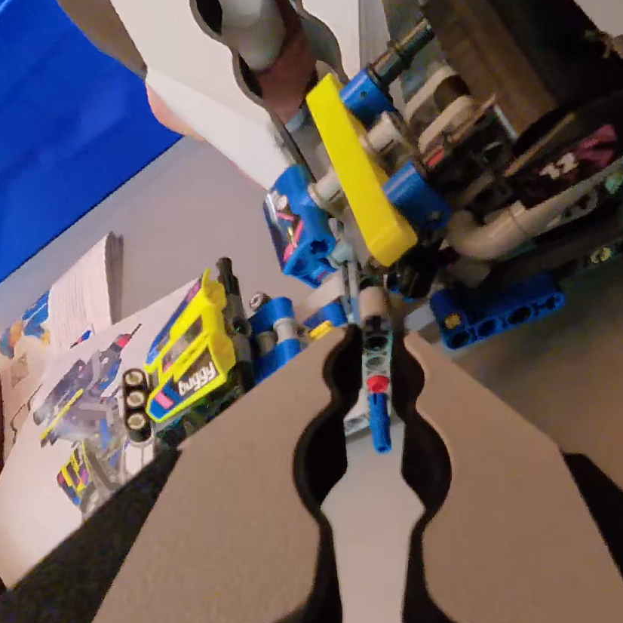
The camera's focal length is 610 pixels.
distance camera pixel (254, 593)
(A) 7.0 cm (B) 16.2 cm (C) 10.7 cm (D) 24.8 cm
A
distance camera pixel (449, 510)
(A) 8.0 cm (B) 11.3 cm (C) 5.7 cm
A
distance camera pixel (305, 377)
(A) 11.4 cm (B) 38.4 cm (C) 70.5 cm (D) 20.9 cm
A
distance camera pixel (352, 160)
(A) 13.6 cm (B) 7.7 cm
A
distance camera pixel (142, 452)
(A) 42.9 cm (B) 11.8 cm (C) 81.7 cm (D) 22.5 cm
D
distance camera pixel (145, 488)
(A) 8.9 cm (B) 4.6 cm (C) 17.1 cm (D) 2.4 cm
A
